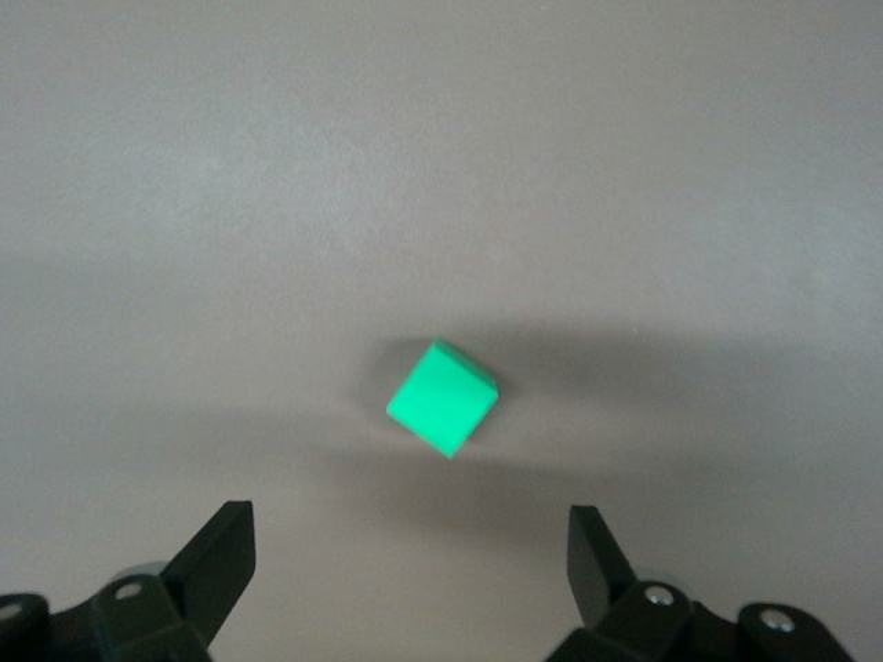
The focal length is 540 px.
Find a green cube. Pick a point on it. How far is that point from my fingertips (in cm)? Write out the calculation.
Where the fingertips would meet: pixel (412, 539), depth ~ 16.4 cm
Green cube: pixel (442, 397), depth ~ 22.8 cm
Ahead = object depth - fingertip depth = 22.8 - 16.4 = 6.4 cm
Right of the fingertips ~ 0.9 cm
Down from the fingertips ~ -3.6 cm
Straight-line distance = sqrt(ahead**2 + right**2 + down**2) = sqrt(6.4**2 + 0.9**2 + (-3.6)**2) = 7.4 cm
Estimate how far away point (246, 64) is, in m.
0.245
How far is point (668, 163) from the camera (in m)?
0.245
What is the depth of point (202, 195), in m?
0.255
